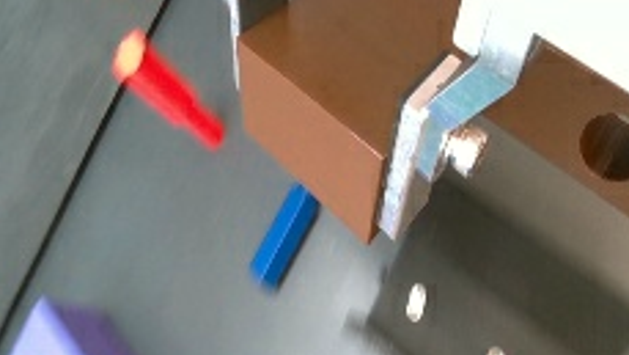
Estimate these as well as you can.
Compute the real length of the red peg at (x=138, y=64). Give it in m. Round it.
0.10 m
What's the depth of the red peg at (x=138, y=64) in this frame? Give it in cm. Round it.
26 cm
